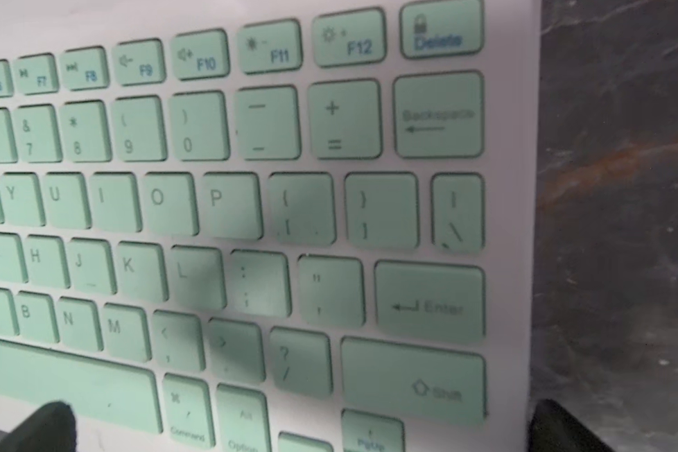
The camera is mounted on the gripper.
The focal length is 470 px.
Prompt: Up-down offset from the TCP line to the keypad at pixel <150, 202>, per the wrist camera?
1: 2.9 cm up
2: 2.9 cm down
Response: 1

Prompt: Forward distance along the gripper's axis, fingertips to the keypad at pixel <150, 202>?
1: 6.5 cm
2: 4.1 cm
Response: 2

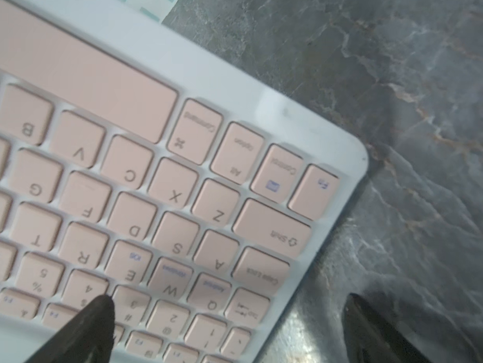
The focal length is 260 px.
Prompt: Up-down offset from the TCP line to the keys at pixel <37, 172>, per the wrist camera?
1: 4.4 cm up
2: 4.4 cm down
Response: 1

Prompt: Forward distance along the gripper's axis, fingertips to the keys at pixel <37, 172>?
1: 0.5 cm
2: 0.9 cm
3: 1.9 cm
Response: 3

